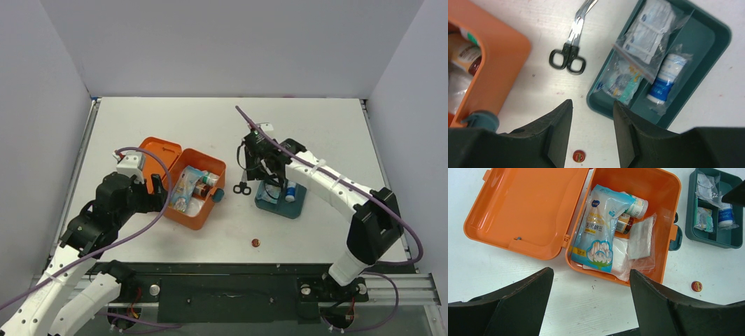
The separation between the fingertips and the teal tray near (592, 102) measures 12.4 cm.
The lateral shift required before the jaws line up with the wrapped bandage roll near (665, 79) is 11.5 cm to the right.
